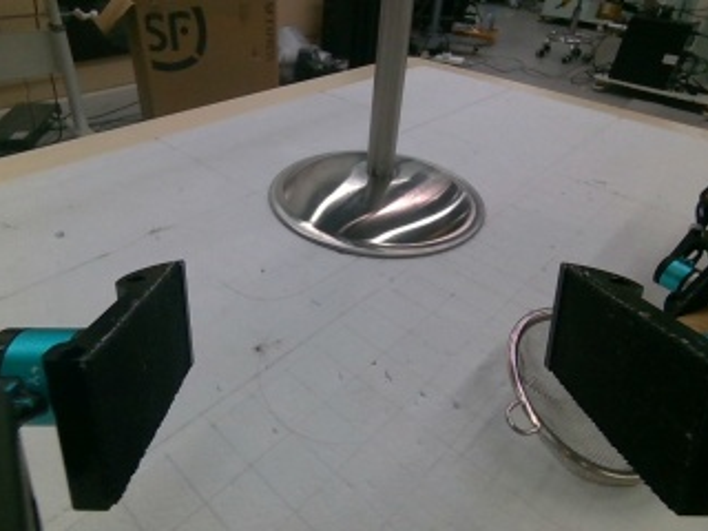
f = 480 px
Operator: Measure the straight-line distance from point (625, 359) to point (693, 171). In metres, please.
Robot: around 0.429 m
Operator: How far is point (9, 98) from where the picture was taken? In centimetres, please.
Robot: around 202.8 cm
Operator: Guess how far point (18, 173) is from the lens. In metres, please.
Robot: around 0.328 m
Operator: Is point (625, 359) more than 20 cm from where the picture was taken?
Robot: no
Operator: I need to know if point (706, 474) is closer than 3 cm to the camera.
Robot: no
